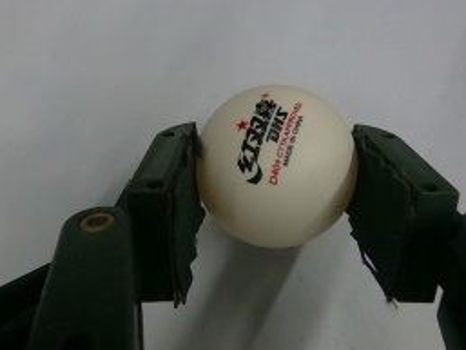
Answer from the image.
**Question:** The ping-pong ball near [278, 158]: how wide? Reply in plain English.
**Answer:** Edge to edge, the ping-pong ball near [278, 158] spans 3.2 cm.

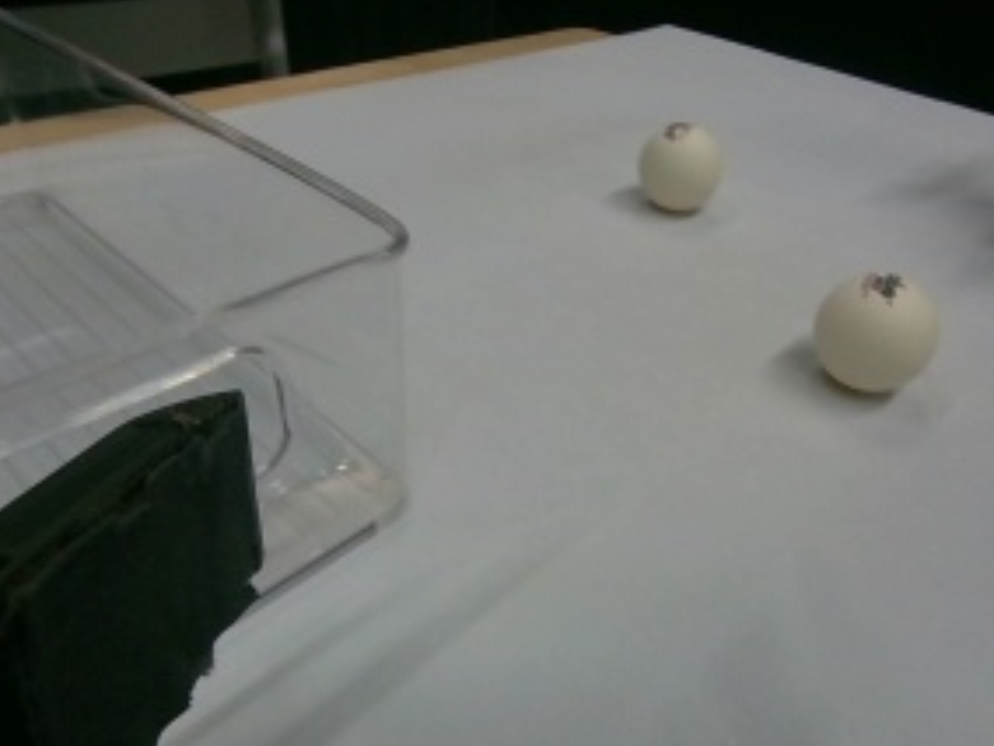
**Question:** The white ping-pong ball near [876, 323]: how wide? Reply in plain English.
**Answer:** Edge to edge, the white ping-pong ball near [876, 323] spans 3.8 cm.

